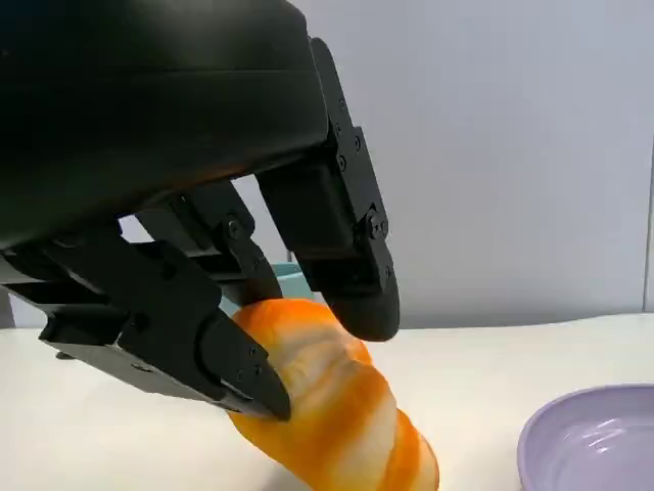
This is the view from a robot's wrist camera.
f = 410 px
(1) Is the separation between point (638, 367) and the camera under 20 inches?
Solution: Yep
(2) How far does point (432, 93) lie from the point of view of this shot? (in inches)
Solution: In this image, the depth of point (432, 93) is roughly 17.3 inches.
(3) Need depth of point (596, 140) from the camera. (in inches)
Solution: The range from the camera to point (596, 140) is 16.6 inches.
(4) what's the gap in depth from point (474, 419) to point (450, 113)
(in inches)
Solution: Subtracting the depth of point (474, 419) from that of point (450, 113) gives 7.0 inches.
